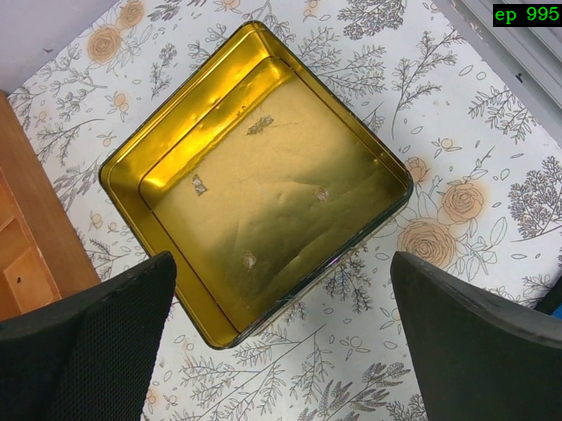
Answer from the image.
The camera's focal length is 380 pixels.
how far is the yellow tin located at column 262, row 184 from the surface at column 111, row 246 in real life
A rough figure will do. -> 15 cm
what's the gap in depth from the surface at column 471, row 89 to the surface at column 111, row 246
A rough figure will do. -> 7 cm
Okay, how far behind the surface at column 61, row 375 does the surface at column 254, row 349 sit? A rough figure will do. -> 22 cm
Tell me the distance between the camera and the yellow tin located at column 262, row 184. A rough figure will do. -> 30 cm
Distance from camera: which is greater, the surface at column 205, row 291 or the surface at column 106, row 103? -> The surface at column 106, row 103
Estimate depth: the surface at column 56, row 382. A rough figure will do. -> 7 cm
